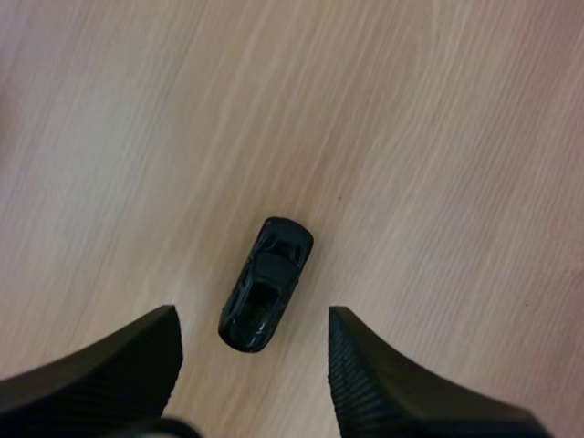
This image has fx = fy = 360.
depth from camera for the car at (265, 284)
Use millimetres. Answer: approx. 183 mm
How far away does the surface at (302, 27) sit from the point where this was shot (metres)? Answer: approx. 0.210 m
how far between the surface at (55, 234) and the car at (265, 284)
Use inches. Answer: approx. 4.9 in
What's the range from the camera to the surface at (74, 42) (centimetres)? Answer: approx. 19.8 cm
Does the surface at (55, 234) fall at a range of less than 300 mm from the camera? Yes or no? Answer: yes
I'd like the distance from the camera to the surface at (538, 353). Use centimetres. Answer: approx. 22.9 cm
